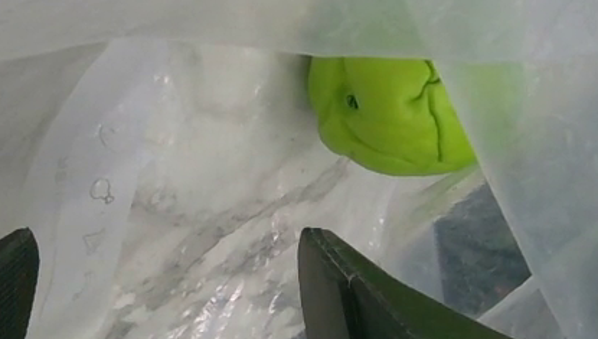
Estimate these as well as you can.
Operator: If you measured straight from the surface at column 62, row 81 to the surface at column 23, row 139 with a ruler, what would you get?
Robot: 0.019 m
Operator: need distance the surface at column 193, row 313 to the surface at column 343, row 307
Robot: 0.145 m
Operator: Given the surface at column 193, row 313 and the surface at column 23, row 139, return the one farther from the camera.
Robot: The surface at column 193, row 313
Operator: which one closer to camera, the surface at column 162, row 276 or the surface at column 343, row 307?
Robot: The surface at column 343, row 307
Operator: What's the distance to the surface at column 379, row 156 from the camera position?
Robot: 0.223 m
